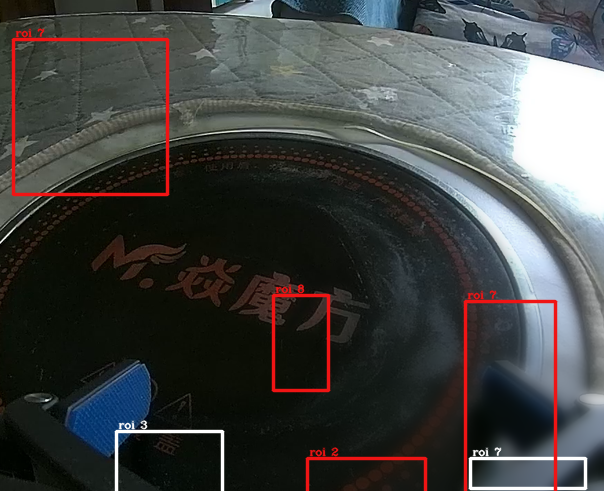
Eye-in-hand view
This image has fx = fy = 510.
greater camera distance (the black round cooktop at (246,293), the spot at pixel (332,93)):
the spot at pixel (332,93)
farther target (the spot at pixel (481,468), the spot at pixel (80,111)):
the spot at pixel (80,111)
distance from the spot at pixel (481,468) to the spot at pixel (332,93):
26.2 cm
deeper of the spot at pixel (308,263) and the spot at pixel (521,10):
the spot at pixel (521,10)
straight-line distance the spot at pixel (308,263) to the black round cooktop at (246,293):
2.6 cm
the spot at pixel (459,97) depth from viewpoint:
32.1 cm
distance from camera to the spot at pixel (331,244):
18.4 cm
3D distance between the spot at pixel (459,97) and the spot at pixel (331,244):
19.4 cm
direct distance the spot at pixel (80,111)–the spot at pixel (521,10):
146.0 cm
